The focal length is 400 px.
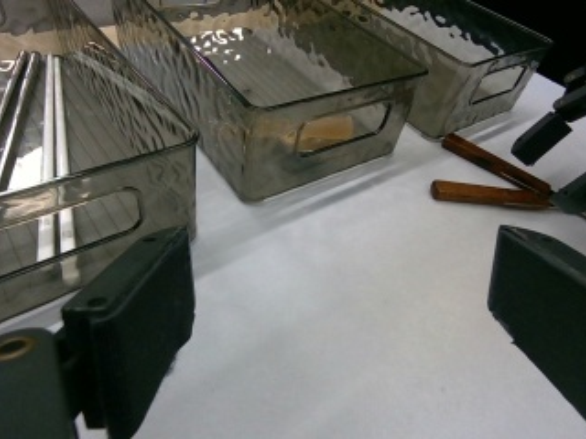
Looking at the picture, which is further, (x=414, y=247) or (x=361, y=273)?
(x=414, y=247)

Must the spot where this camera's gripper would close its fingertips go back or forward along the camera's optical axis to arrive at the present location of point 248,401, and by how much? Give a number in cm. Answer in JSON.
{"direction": "forward", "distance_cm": 7.4}

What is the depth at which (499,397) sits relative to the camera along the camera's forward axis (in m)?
0.20

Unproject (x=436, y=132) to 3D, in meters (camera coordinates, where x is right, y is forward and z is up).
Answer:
(0.133, 0.360, 0.080)

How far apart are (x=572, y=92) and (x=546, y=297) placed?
27.9 centimetres

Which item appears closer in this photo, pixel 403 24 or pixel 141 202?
pixel 141 202

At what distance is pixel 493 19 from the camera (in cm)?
42.2

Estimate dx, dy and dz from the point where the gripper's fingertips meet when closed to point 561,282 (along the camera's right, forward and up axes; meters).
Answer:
(0.035, -0.042, -0.004)

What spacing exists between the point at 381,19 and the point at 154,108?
9.46 inches

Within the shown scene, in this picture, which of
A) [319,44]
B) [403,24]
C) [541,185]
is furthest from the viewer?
[403,24]

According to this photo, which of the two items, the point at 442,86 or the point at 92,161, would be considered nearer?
the point at 92,161

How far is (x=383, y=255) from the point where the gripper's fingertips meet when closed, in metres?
0.16

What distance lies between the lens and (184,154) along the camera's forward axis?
0.638ft

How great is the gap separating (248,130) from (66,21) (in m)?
0.20

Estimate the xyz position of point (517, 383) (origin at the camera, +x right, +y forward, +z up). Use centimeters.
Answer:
(12.3, 21.0, -9.0)

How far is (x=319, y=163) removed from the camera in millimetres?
288

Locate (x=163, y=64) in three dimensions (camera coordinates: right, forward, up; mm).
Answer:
(-100, 313, 121)

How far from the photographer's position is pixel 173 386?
18.8cm

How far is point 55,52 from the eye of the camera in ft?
1.19

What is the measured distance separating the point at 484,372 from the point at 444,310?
0.04 metres

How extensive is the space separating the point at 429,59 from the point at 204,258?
0.25 metres

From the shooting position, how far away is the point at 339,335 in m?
0.22

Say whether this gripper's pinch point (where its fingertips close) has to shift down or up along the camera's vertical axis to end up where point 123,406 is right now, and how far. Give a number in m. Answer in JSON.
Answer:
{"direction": "down", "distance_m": 0.025}

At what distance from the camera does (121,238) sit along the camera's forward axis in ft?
0.68

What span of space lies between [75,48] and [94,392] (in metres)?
0.33

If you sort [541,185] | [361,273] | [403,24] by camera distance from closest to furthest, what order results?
[361,273] → [541,185] → [403,24]

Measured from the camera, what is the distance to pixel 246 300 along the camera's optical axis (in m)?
0.22
